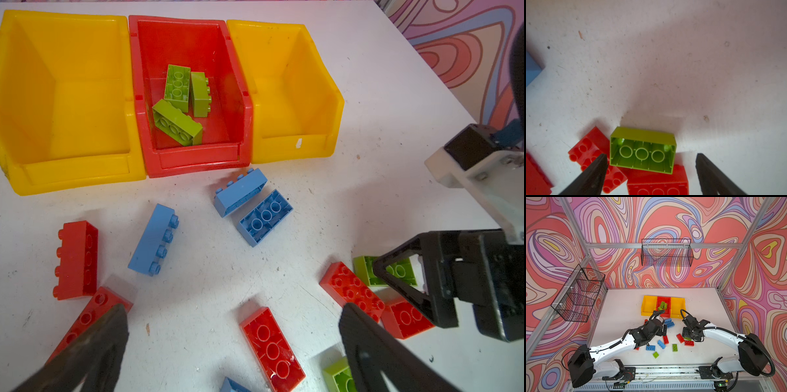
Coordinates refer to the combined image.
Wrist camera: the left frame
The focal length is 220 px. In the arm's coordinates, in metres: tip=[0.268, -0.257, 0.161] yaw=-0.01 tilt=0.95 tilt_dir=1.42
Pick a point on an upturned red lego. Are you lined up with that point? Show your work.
Upturned red lego: at (271, 346)
Where the gripper would land if lowered straight down: (203, 314)
Error right in the image ≈ 0.064 m
Error up in the image ≈ -0.025 m
Image right, in the arm's axes = (cos(yaw), sin(yaw)) = (cos(-0.01), sin(-0.01)) = (1.000, -0.010)
Image up, in the arm's axes = (-sin(yaw), cos(yaw)) = (0.010, 1.000)
Move = error right · image right + error up · image up = 0.064 · (1.000, -0.010) + (-0.025) · (0.010, 1.000) = (0.064, -0.026) m
New position = tip + move = (0.268, -0.257) + (0.064, -0.026) = (0.332, -0.283) m
Length of the move = √(0.064² + (-0.026)²) = 0.069 m
Lined up (within 0.02 m)? 0.069 ≥ 0.02, so no
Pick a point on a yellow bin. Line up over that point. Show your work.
Yellow bin: at (30, 112)
Where the gripper would land if lowered straight down: (203, 314)
Error right in the image ≈ -0.199 m
Error up in the image ≈ 0.183 m
Image right, in the arm's axes = (cos(yaw), sin(yaw)) = (cos(-0.01), sin(-0.01)) = (1.000, -0.010)
Image up, in the arm's axes = (-sin(yaw), cos(yaw)) = (0.010, 1.000)
Move = error right · image right + error up · image up = -0.199 · (1.000, -0.010) + 0.183 · (0.010, 1.000) = (-0.197, 0.185) m
New position = tip + move = (0.268, -0.257) + (-0.197, 0.185) = (0.071, -0.072) m
Length of the move = √((-0.197)² + 0.185²) = 0.270 m
Lined up before moving (within 0.02 m)? 0.270 ≥ 0.02, so no
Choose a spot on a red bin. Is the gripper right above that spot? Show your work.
Red bin: at (189, 37)
Where the gripper would land if lowered straight down: (203, 314)
Error right in the image ≈ -0.040 m
Error up in the image ≈ 0.305 m
Image right, in the arm's axes = (cos(yaw), sin(yaw)) = (cos(-0.01), sin(-0.01)) = (1.000, -0.010)
Image up, in the arm's axes = (-sin(yaw), cos(yaw)) = (0.010, 1.000)
Move = error right · image right + error up · image up = -0.040 · (1.000, -0.010) + 0.305 · (0.010, 1.000) = (-0.037, 0.305) m
New position = tip + move = (0.268, -0.257) + (-0.037, 0.305) = (0.231, 0.048) m
Length of the move = √((-0.037)² + 0.305²) = 0.307 m
Lined up (within 0.02 m)? 0.307 ≥ 0.02, so no
